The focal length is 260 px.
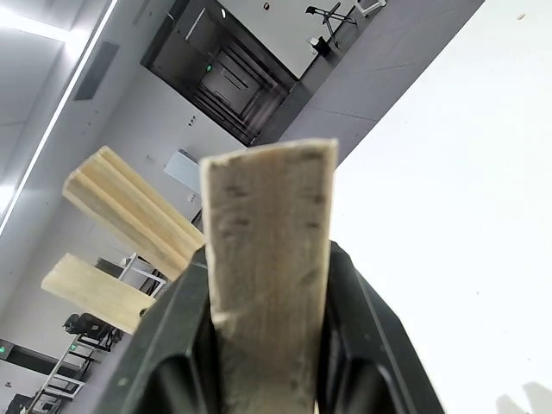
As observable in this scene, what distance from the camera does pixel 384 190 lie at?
310mm

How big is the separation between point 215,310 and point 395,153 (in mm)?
338

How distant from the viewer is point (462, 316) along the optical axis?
174 millimetres

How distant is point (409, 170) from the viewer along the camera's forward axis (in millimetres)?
294

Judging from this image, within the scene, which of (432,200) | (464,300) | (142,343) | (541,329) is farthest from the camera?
(432,200)

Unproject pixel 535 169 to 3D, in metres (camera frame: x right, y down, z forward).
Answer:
(0.188, -0.038, 0.187)

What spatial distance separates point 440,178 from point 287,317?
0.848 ft

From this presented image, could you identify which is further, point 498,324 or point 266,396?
point 498,324

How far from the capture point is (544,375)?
0.13 metres

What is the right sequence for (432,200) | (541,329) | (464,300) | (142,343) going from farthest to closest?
(432,200) > (464,300) > (541,329) > (142,343)

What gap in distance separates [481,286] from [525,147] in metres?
0.12

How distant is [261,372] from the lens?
59 mm

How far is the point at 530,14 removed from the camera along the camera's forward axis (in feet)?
0.86

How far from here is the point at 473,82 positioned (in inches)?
11.28

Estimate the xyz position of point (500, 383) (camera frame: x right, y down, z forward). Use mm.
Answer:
(123, 88, 140)

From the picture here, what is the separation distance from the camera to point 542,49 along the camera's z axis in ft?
0.76

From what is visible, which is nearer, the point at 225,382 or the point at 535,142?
the point at 225,382

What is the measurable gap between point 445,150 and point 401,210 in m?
0.07

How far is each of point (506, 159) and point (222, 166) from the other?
254mm

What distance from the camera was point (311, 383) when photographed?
6.1 centimetres

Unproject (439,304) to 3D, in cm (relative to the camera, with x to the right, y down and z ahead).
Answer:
(11.9, 5.9, 19.0)

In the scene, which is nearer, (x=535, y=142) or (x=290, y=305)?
(x=290, y=305)
